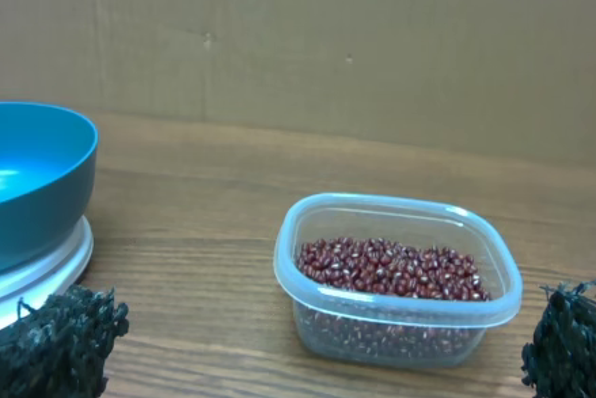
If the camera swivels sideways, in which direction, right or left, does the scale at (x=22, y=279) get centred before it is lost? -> left
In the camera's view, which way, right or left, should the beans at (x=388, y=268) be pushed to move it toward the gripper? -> left
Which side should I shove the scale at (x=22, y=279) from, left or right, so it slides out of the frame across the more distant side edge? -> left
